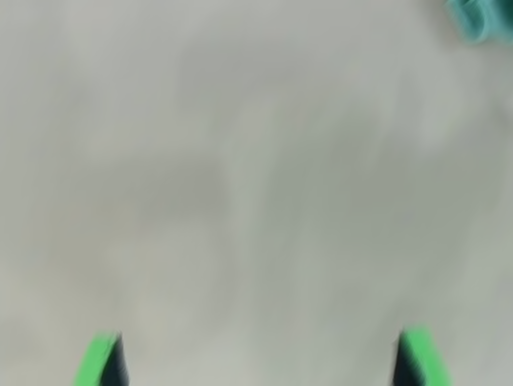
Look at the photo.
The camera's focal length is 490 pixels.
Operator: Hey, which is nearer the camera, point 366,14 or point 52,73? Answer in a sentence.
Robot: Point 52,73 is the nearer one.
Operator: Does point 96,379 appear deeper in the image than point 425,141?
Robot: No
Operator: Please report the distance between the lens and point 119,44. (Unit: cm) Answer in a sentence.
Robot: It's about 24.6 cm away.
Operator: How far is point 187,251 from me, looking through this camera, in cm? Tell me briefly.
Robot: 25.4 cm from the camera.
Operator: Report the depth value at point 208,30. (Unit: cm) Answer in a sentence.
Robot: It's roughly 26.2 cm from the lens.
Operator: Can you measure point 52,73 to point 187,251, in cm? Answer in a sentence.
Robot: The distance is about 11.8 cm.
